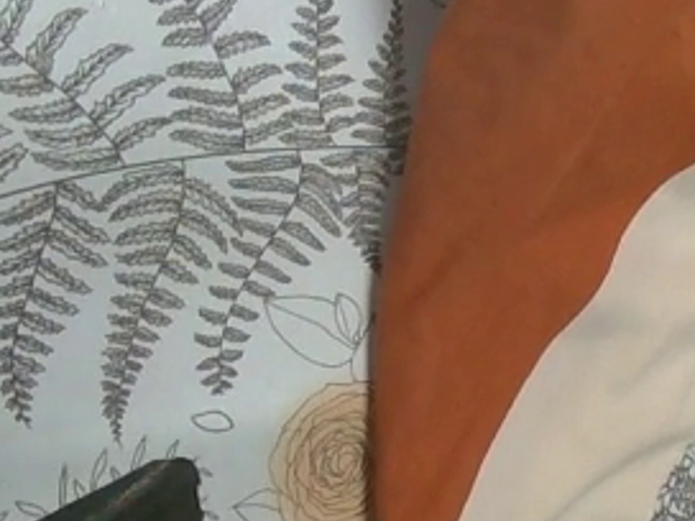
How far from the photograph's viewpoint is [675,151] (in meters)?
0.252

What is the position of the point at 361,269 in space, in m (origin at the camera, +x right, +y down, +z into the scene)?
(0.004, 0.002, 0.229)

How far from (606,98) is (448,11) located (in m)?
0.040

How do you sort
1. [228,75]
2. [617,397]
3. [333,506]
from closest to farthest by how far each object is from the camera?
[228,75] < [333,506] < [617,397]

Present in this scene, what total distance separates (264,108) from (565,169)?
68 millimetres

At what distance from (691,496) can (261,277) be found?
16.5 cm

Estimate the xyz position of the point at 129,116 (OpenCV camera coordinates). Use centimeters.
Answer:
(-4.0, -2.7, 20.0)

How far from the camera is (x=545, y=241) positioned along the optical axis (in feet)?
0.809

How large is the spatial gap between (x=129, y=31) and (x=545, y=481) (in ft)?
0.485

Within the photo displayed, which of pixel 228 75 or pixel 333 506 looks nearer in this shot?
pixel 228 75

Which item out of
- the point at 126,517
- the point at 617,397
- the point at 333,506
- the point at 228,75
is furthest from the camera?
the point at 617,397

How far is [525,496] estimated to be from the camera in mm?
255

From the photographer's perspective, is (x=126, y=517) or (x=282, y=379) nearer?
(x=126, y=517)

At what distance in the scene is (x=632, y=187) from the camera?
25.5 cm

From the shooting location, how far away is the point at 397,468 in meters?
0.234

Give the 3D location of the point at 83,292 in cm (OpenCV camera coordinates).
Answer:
(-4.9, 0.7, 20.0)

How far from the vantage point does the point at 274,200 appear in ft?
0.711

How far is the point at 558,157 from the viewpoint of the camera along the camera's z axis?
221 mm

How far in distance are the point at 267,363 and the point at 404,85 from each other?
6.9cm

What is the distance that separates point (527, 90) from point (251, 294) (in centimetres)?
7.2

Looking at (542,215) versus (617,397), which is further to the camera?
(617,397)

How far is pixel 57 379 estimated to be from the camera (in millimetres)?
200

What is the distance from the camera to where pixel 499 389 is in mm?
247
